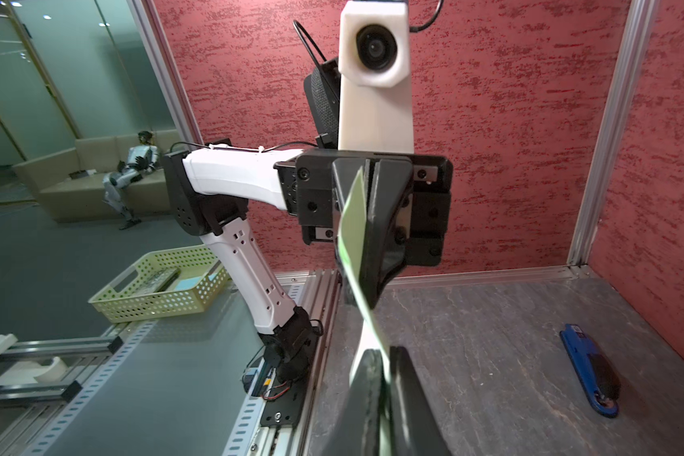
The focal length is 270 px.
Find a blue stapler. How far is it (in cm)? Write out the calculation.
Pixel: (600, 382)
Edges: (578, 376), (609, 362)
Apparent span = √((609 − 578)² + (376 − 362)²) = 34 px
Actual span ≈ 5.8 cm
Depth = focal length × actual span ÷ apparent span = 270 × 5.8 ÷ 34 = 46.1 cm
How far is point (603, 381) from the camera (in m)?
0.453
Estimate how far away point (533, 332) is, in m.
0.601
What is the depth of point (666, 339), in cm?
57.2
